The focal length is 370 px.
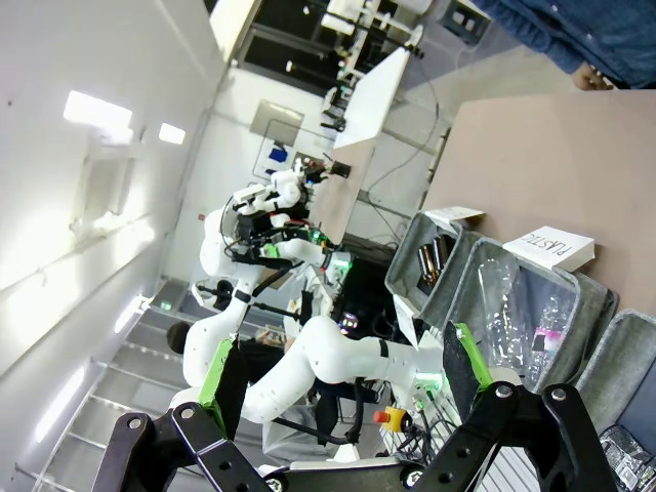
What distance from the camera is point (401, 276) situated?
0.95 metres

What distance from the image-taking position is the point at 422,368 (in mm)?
872

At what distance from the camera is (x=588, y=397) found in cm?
32.6

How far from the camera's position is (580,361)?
39.0 centimetres

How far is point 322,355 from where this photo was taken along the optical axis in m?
0.82

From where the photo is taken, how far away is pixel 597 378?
0.32m

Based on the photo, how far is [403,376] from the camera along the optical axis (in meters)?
0.87
